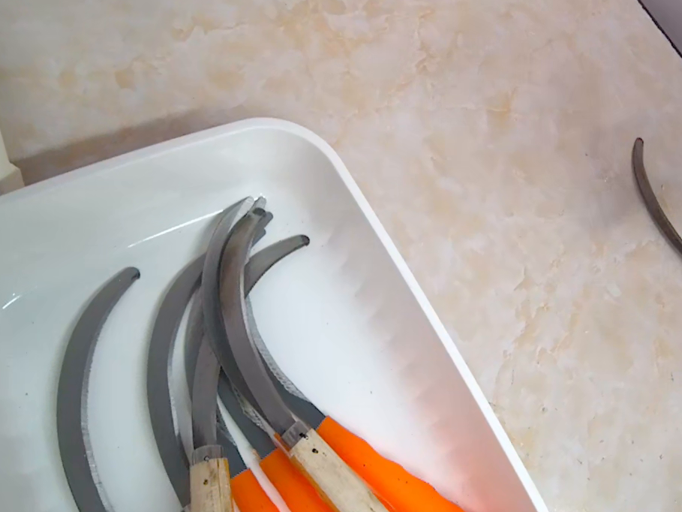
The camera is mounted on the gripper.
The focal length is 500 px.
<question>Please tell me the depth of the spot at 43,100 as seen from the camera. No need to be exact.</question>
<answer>It's roughly 41 centimeters from the lens.</answer>
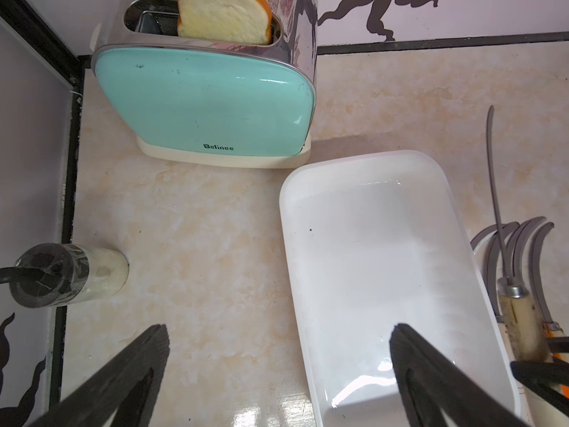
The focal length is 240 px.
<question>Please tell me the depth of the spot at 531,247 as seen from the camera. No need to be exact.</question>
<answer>It's roughly 42 centimeters from the lens.</answer>
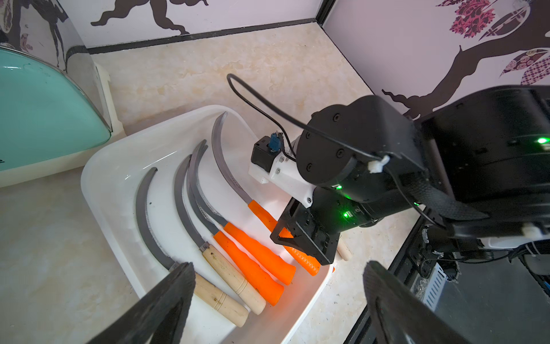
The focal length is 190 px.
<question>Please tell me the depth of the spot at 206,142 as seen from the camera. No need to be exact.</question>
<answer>It's roughly 39 centimeters from the lens.</answer>
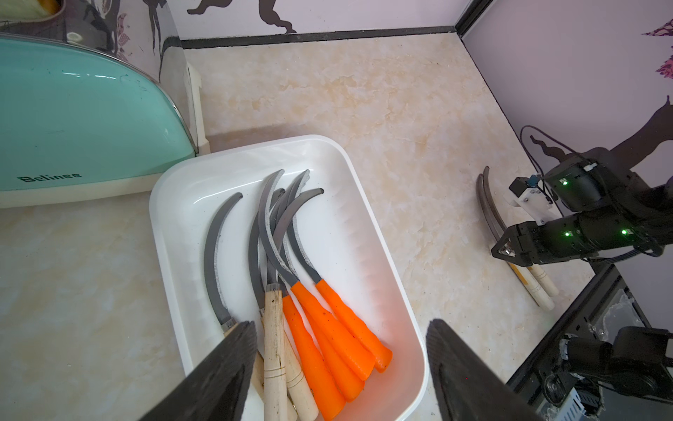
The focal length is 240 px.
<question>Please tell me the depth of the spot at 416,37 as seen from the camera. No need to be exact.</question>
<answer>It's roughly 62 centimeters from the lens.</answer>
